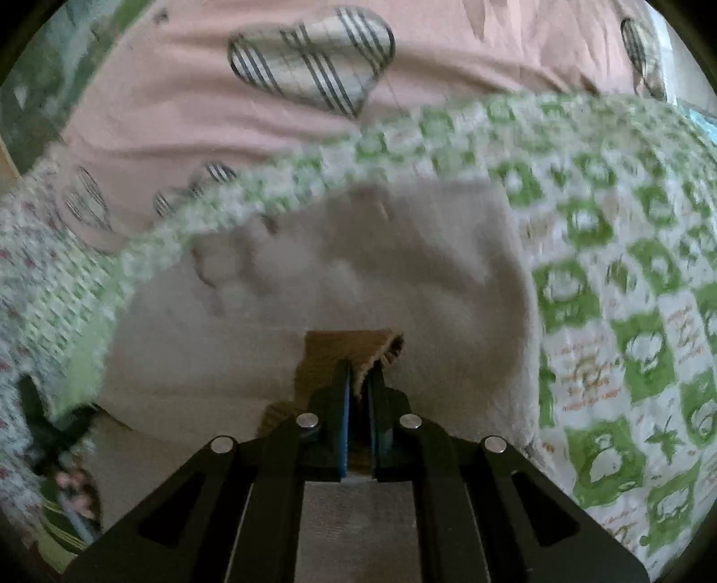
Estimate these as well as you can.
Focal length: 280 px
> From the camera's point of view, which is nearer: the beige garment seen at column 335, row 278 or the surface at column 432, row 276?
The surface at column 432, row 276
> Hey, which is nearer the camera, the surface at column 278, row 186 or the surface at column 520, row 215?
The surface at column 520, row 215
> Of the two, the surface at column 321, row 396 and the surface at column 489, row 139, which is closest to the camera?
The surface at column 321, row 396
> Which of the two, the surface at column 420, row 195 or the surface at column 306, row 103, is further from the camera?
The surface at column 306, row 103
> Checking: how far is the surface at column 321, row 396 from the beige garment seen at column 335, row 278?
Roughly 10.6 centimeters
